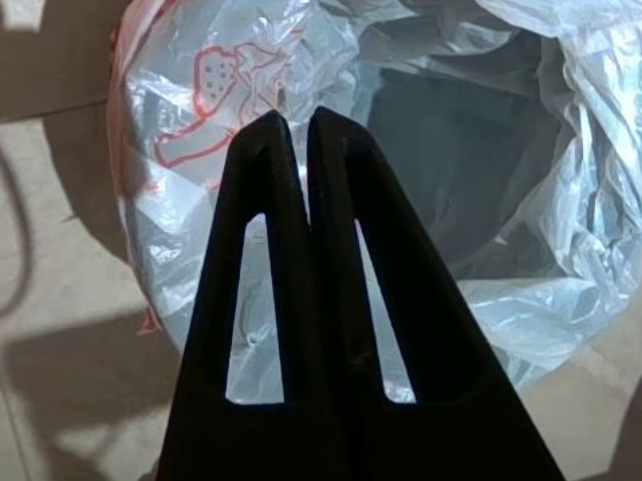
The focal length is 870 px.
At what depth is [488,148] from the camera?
0.477 meters

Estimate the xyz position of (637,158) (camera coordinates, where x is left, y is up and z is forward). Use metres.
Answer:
(-0.138, 0.038, 0.404)

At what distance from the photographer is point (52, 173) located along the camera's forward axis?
632 mm

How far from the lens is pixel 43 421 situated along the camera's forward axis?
2.268 ft

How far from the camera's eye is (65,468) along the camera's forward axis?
0.708 meters

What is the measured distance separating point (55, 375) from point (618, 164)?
0.463 m

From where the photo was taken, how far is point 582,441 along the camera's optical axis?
870 mm

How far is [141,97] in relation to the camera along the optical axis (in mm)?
350

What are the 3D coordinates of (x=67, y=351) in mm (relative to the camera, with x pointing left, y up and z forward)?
(202, -87, 679)

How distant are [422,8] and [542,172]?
105 mm

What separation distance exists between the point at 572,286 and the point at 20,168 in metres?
0.403

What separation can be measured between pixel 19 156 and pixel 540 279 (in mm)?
389

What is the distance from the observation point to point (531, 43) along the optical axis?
443 millimetres

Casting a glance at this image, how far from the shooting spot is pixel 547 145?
43.1 centimetres

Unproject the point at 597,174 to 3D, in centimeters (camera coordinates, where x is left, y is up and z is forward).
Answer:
(-12.3, 3.1, 41.2)

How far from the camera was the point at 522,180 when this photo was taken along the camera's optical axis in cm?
45.0
